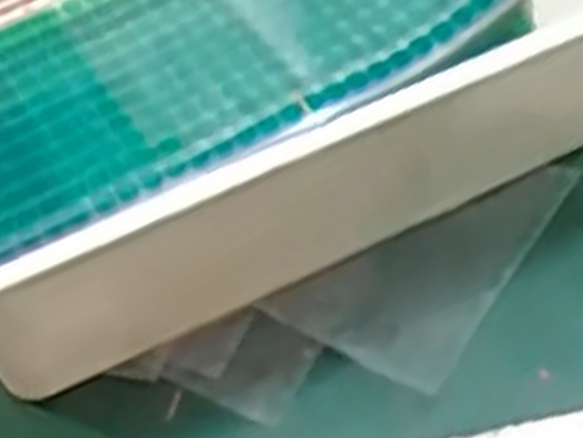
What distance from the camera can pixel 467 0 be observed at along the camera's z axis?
0.658 m

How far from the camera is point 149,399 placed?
0.555 meters

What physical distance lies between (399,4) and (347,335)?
192 mm

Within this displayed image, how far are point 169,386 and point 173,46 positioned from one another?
0.631 feet

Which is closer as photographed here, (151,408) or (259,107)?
(151,408)

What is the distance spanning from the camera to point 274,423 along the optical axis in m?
0.547

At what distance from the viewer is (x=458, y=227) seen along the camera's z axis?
0.601 meters

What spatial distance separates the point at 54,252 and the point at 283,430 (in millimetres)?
139

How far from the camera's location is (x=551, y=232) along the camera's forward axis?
591 mm

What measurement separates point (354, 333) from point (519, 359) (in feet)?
0.234

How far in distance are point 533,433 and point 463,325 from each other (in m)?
0.055

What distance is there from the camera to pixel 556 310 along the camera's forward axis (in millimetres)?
572

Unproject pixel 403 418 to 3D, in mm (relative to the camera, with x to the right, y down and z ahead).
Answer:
(46, 83, 540)

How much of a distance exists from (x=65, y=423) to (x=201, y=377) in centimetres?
6.2

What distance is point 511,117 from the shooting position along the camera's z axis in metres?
0.554

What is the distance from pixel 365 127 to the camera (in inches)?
19.58

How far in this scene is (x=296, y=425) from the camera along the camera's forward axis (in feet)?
1.781

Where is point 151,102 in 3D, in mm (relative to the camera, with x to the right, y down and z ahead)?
(-70, -58, 640)

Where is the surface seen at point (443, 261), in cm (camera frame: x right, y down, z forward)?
(6.8, 1.9, 58.5)
